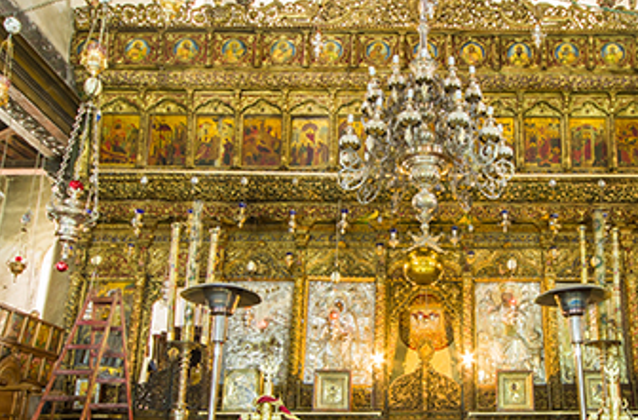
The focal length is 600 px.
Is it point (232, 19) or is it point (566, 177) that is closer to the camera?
point (566, 177)

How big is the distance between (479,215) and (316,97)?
135 inches

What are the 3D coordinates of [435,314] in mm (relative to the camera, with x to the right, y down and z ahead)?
(1955, 1733, 9686)

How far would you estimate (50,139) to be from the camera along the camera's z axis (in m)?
11.4

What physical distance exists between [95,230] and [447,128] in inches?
263

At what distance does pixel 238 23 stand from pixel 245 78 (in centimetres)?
99

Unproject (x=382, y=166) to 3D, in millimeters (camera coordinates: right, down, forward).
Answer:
(845, -533, 7733)

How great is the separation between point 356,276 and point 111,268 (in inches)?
160

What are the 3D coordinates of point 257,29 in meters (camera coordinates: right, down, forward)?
(-0.95, -3.00, 11.03)

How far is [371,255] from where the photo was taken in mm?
10148

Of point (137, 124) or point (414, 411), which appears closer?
point (414, 411)

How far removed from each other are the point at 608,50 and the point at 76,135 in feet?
29.8

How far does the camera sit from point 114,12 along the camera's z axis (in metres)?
11.2

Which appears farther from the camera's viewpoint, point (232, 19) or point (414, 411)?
point (232, 19)

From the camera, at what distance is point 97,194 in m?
10.7

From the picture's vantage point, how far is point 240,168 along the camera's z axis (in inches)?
411

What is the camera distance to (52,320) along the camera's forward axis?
1238 centimetres

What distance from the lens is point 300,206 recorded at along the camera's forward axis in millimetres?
10279

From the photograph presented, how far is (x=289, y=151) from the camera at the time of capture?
34.2 feet

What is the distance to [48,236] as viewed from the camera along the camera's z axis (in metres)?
15.6

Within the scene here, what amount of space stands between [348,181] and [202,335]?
3244 mm
